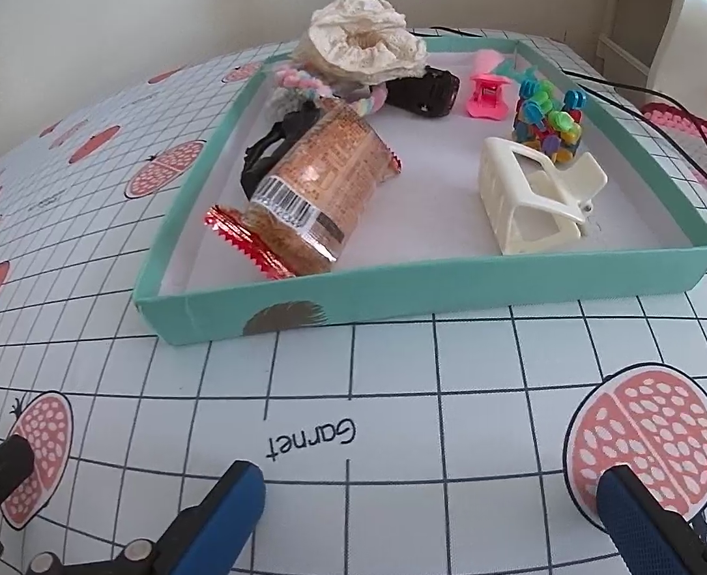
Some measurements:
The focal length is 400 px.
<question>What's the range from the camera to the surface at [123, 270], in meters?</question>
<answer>About 0.198 m</answer>
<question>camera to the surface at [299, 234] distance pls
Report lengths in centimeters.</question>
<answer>About 13.2 cm</answer>
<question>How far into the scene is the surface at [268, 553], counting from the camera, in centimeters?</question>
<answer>About 9.8 cm</answer>
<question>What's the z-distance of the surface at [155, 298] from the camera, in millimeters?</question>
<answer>About 130 mm</answer>
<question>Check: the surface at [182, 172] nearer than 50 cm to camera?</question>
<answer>Yep</answer>
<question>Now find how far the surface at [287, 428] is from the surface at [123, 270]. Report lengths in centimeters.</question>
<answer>About 14.2 cm</answer>
